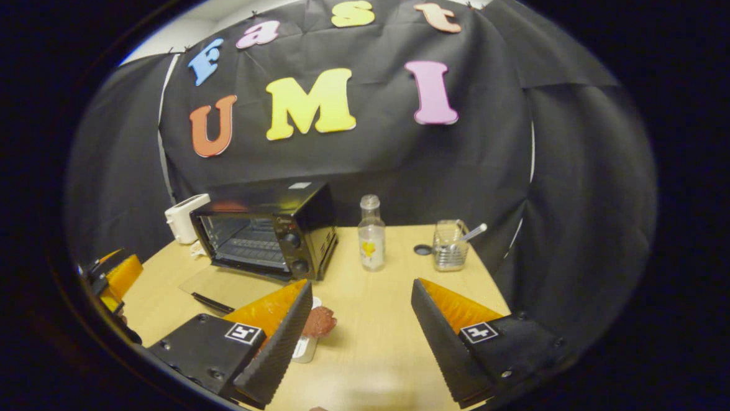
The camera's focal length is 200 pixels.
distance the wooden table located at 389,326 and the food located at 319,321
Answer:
Approximately 0.142 m.
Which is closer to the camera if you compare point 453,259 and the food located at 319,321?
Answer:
The food located at 319,321.
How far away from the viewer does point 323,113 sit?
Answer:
Approximately 0.648 m.
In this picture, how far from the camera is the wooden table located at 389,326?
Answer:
Approximately 0.301 m.
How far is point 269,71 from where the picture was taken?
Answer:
Approximately 0.570 m.
